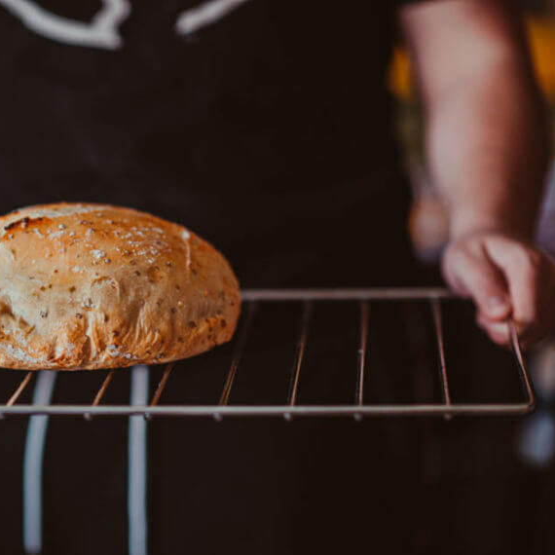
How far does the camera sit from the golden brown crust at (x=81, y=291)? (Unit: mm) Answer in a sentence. From the viewpoint of this photo, the golden brown crust at (x=81, y=291) is 705 millimetres away.
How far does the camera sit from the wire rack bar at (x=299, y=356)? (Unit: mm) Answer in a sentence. From the viewpoint of this photo, the wire rack bar at (x=299, y=356) is 709 millimetres away.
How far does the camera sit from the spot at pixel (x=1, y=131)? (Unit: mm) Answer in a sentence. From the viewpoint of this photo, the spot at pixel (x=1, y=131) is 960 millimetres away.
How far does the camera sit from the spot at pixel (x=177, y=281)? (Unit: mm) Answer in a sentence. From the viewpoint of this photo, the spot at pixel (x=177, y=281) is 726 millimetres away.
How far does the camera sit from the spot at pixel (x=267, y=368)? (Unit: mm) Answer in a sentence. From the viewpoint of this photo, the spot at pixel (x=267, y=368) is 869 millimetres away.
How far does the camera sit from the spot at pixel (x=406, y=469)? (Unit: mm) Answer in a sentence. From the viewpoint of this photo, the spot at pixel (x=406, y=469) is 926 millimetres away.
